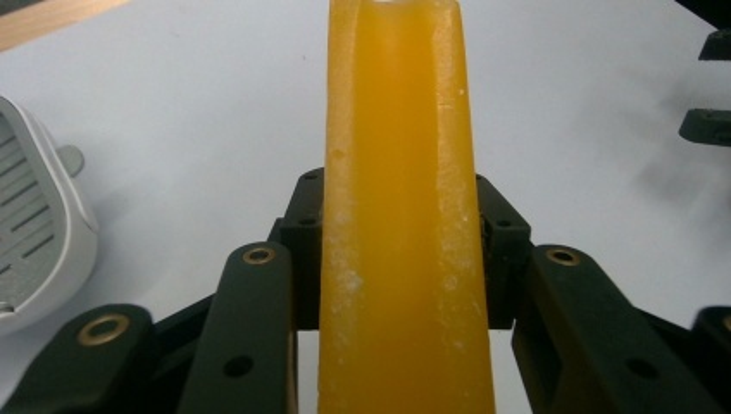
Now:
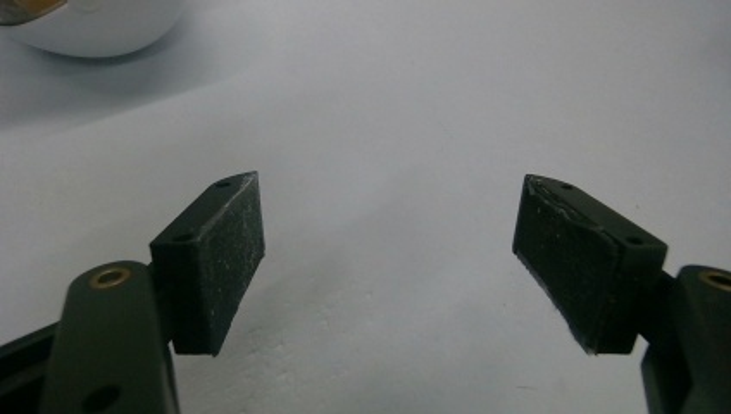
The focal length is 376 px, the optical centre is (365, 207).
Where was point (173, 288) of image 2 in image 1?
on the gripper
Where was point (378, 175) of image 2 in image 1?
hidden
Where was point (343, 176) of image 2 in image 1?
hidden
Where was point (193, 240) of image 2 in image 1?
on the gripper
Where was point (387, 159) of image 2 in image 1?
hidden
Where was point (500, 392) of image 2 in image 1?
out of view
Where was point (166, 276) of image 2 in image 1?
on the gripper
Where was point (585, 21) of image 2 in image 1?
hidden
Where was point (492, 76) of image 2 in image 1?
hidden
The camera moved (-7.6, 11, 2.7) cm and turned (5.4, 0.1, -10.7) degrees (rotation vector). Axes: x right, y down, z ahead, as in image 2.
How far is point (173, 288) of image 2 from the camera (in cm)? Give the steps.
Same point in image 1: it moves with the camera, so can't triangulate
Depth by eye: about 7.2 cm
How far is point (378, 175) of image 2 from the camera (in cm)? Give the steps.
Same point in image 1: hidden, so can't triangulate
Depth by eye: about 17.1 cm
